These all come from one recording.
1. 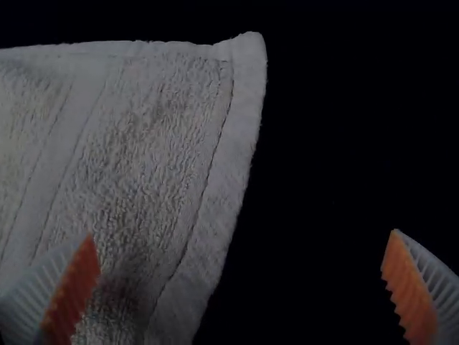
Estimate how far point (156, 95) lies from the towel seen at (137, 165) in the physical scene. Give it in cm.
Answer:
They're about 2.9 cm apart.
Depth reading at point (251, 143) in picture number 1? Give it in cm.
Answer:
About 13.4 cm from the camera.
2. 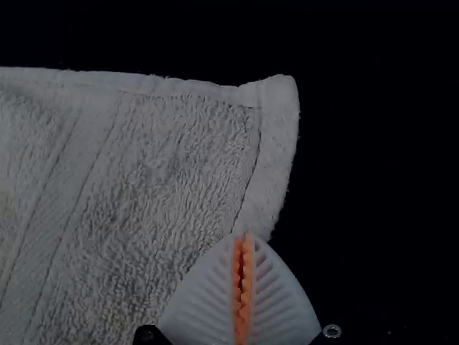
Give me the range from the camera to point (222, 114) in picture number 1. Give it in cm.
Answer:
Roughly 14.0 cm from the viewpoint.
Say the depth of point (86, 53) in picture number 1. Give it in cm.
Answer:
That's 16.5 cm.
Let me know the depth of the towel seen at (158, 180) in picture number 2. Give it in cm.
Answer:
13.0 cm or so.
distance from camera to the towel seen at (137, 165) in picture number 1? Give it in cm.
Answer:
It's about 13.9 cm away.
